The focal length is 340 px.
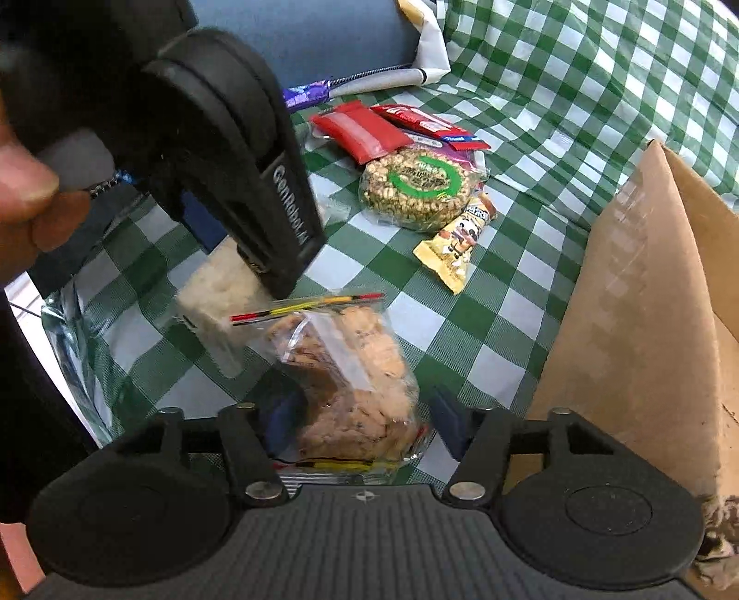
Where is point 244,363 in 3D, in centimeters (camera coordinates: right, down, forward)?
(-6.5, 2.8, 17.3)

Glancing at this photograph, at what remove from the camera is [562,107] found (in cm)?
40.9

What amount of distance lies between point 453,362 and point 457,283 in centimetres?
5.5

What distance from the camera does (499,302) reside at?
0.765 ft

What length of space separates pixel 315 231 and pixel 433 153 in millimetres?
203

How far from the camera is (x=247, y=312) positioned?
162 millimetres

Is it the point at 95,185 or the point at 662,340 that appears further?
the point at 95,185

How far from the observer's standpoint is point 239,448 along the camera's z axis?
0.232 ft

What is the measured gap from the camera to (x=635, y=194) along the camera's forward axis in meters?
0.206

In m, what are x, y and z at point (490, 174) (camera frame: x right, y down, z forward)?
(0.129, -0.141, 0.325)

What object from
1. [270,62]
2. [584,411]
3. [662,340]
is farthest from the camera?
[270,62]

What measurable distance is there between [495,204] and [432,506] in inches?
12.01

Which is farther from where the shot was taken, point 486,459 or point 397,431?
point 397,431

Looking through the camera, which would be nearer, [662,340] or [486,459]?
[486,459]

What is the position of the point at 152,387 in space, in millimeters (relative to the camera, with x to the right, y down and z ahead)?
(-115, 41, 156)

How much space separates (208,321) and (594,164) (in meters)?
0.542

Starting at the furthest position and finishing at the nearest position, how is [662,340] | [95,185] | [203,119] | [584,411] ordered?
[95,185] > [584,411] > [662,340] > [203,119]

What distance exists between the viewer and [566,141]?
424 millimetres

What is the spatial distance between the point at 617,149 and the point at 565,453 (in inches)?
21.32

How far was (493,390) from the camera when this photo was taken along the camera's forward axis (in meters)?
0.194

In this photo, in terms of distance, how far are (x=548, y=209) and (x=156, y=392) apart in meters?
0.377

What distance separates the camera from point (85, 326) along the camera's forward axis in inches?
6.26

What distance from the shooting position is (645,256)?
0.143m
